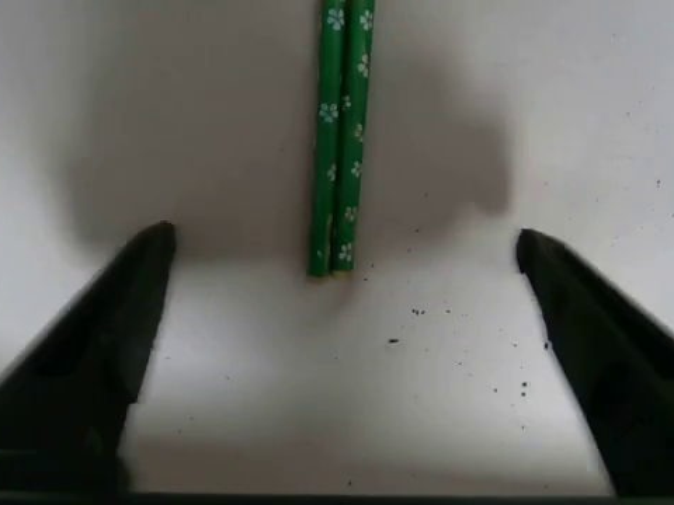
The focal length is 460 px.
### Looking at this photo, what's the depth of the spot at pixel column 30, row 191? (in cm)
Estimated at 12.4 centimeters.

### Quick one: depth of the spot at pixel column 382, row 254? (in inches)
Roughly 5.7 inches.

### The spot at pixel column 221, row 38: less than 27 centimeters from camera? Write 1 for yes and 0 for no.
1

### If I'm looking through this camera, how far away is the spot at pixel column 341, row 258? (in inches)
5.4 inches or so.

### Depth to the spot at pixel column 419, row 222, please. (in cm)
Its depth is about 14.3 centimeters.

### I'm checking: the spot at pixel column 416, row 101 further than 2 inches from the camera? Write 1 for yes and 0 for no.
1

